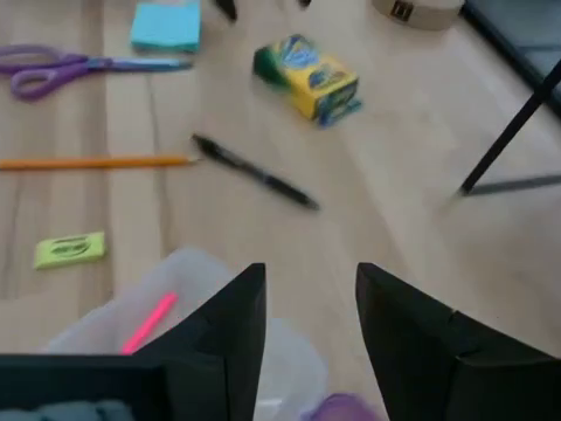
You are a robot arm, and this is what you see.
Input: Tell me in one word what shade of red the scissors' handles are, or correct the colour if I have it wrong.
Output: Purple
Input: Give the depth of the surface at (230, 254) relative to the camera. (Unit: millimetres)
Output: about 303 millimeters
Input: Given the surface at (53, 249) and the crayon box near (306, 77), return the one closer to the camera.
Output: the surface at (53, 249)
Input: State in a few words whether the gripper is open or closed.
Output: The gripper is open
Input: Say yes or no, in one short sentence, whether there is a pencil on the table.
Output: Yes, there is a pencil on the table.
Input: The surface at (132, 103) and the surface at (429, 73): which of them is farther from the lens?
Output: the surface at (429, 73)
